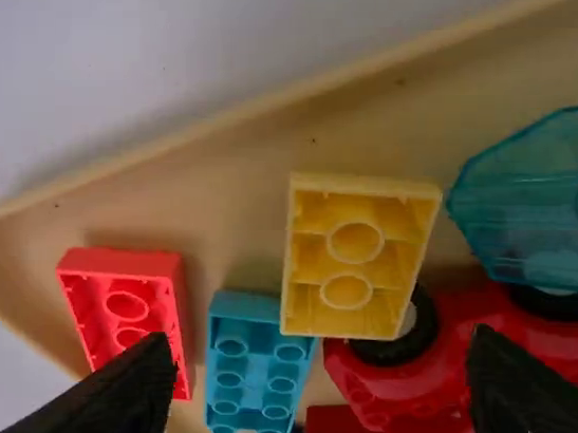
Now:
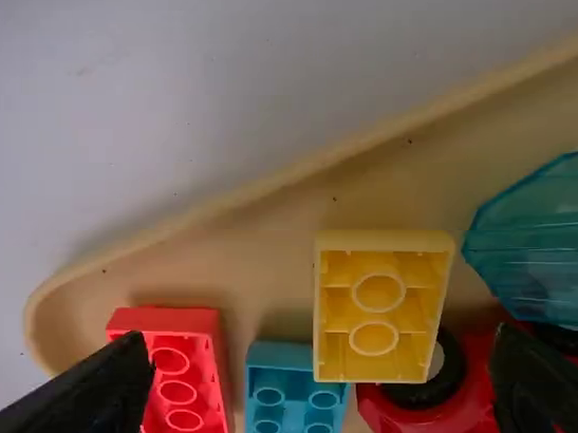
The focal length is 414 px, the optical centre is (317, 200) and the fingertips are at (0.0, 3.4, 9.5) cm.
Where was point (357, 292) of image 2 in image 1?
[332, 240]
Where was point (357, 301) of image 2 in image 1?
[331, 250]
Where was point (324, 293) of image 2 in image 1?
[297, 239]
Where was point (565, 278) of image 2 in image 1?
[550, 239]
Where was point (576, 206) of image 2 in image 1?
[571, 163]
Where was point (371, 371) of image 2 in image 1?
[341, 325]
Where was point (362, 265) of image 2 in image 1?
[340, 211]
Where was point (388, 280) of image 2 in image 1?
[366, 229]
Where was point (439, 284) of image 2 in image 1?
[419, 238]
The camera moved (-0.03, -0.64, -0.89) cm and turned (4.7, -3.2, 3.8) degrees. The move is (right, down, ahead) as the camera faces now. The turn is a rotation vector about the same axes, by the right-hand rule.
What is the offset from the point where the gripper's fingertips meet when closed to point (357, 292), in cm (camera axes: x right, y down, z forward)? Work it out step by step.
In image 1: (332, 240)
Lens distortion: small
Without the rotation = (332, 240) rotated by (-4.7, 3.2, -3.8) degrees = (359, 273)
Disparity in y = 273 - 292 = -19 px
Pixels from centre = 273 - 200 = 73 px
Depth = (focal length · move down - pixels from centre · move ahead) / disparity = (414 · (-0.64) - 73 · (-0.89)) / (-19) = (-264.96 - (-64.97)) / (-19) = -199.99 / (-19) = 10.5 cm
Right of the camera = (x - centre x) · depth / focal length = (357 - 317) · 10.5 / 414 = 1.0 cm
Down from the camera = (y - centre y) · depth / focal length = (292 - 200) · 10.5 / 414 = 2.3 cm
Offset = (right, down, depth) - fingertips = (1.0, 2.3, 10.5) - (0.0, 3.4, 9.5) = (1.0, -1.1, 1.0) cm
Is that point where the fingertips would close? maybe
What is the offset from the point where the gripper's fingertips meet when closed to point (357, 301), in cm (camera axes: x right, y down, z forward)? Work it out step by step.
In image 1: (331, 250)
Lens distortion: small
Without the rotation = (331, 250) rotated by (-4.7, 3.2, -3.8) degrees = (359, 283)
Disparity in y = 283 - 301 = -18 px
Pixels from centre = 283 - 200 = 83 px
Depth = (focal length · move down - pixels from centre · move ahead) / disparity = (414 · (-0.64) - 83 · (-0.89)) / (-18) = (-264.96 - (-73.87)) / (-18) = -191.09 / (-18) = 10.6 cm
Right of the camera = (x - centre x) · depth / focal length = (357 - 317) · 10.6 / 414 = 1.0 cm
Down from the camera = (y - centre y) · depth / focal length = (301 - 200) · 10.6 / 414 = 2.6 cm
Offset = (right, down, depth) - fingertips = (1.0, 2.6, 10.6) - (0.0, 3.4, 9.5) = (1.0, -0.8, 1.1) cm
Is that point where the fingertips would close? maybe
